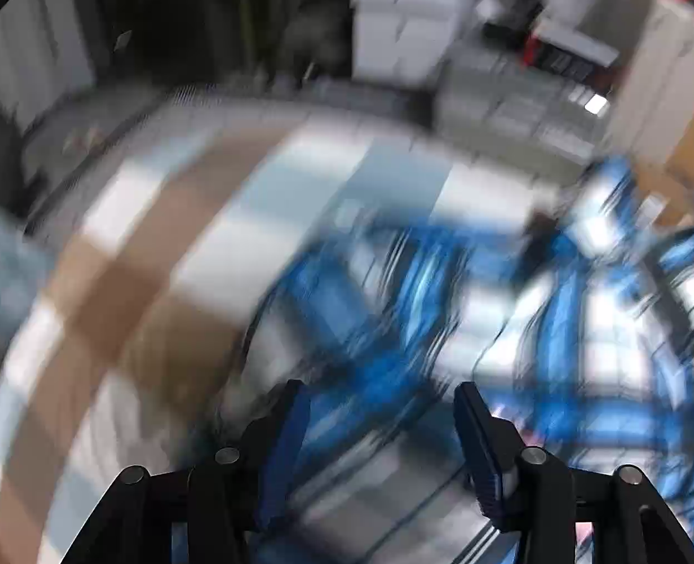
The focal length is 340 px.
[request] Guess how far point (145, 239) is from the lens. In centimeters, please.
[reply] 18.2 cm.
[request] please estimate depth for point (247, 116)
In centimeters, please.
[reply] 108.5 cm or so.
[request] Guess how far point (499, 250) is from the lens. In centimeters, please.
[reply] Looks like 14.3 cm.
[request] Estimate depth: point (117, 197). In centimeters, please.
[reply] Around 20.2 cm.
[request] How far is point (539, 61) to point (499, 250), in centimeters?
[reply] Around 76.6 cm.
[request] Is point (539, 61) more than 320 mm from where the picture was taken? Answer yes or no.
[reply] Yes.
